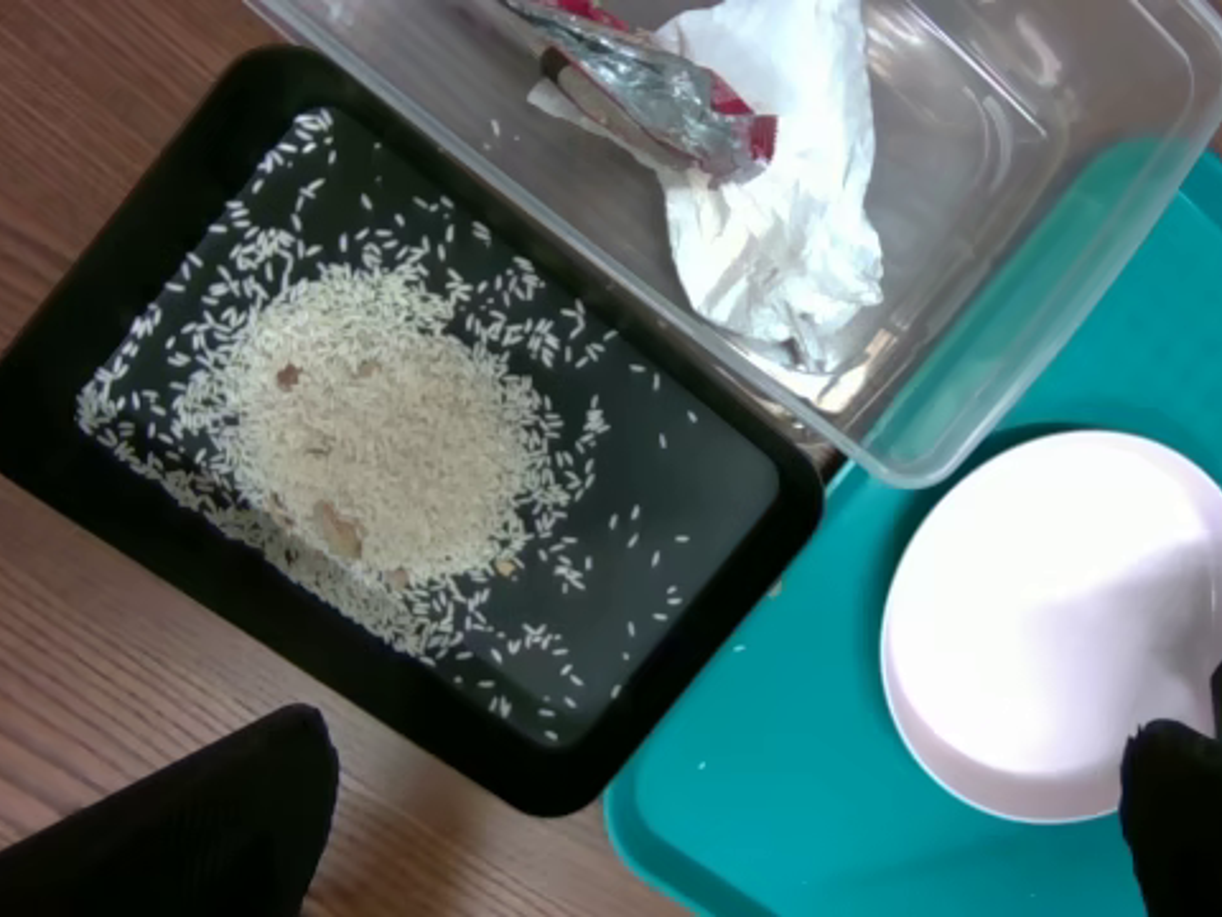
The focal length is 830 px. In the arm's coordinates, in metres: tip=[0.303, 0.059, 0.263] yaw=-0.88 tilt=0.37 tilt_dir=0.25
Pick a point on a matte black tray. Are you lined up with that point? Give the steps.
Matte black tray: at (693, 485)
Going straight down, the gripper lands at: (631, 461)
Offset right in the picture ≈ 0.027 m
Offset up in the picture ≈ -0.011 m
Picture right, in the arm's axes = (cos(yaw), sin(yaw)) = (cos(-0.88), sin(-0.88)) = (0.637, -0.771)
Picture up, in the arm's axes = (-sin(yaw), cos(yaw)) = (0.771, 0.637)
Move = offset right * picture right + offset up * picture up = 0.027 * (0.637, -0.771) + (-0.011) * (0.771, 0.637) = (0.009, -0.028) m
Target = tip + move = (0.303, 0.059) + (0.009, -0.028) = (0.312, 0.031) m
Distance to move = sqrt(0.009^2 + (-0.028)^2) = 0.029 m
Lined up (within 0.02 m)? 0.029 >= 0.02, so no
